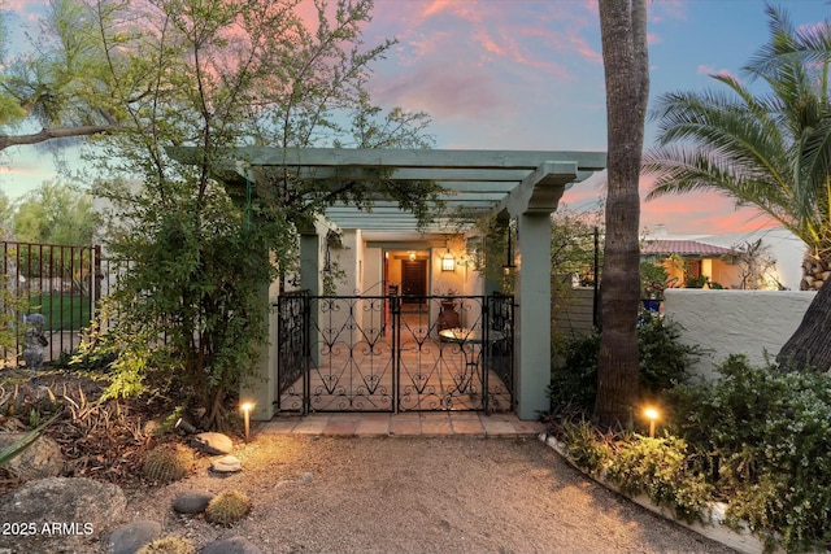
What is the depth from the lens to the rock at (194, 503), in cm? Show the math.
Edge pixels: (172, 501), (210, 501)
Physical size across the line of sight ~ 25.7 cm
Apparent size = 210 - 172 = 38 px
Focal length ~ 390 px
Depth = focal length * physical size / apparent size = 390 * 25.7 / 38 = 263.8 cm
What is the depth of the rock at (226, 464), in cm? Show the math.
Edge pixels: (209, 468), (241, 462)
Physical size across the line of sight ~ 26.4 cm
Apparent size = sqrt((241 - 209)**2 + (468 - 462)**2) = 33 px
Depth = focal length * physical size / apparent size = 390 * 26.4 / 33 = 312.0 cm
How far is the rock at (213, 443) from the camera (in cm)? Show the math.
Edge pixels: (192, 443), (233, 443)
Physical size across the line of sight ~ 35.6 cm
Apparent size = 233 - 192 = 41 px
Depth = focal length * physical size / apparent size = 390 * 35.6 / 41 = 338.6 cm
